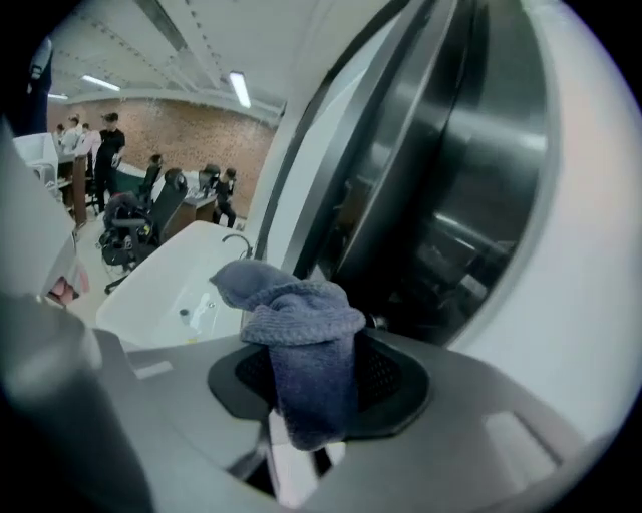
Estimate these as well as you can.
<question>More than 3.1 centimeters between the camera and the cloth seen at (302, 322)? True or false?</question>
<answer>True</answer>
<question>Need depth of the surface at (209, 153) from the camera. (in centimeters) Just the number.</question>
<answer>263.2</answer>
<question>Can you tell how far the surface at (388, 199) is from the camera (centimeters)? Just the number.</question>
<answer>9.5</answer>
<question>Using depth, how far is the surface at (294, 269) from the cloth seen at (302, 322) (centimeters)? Just the number.</question>
<answer>8.7</answer>
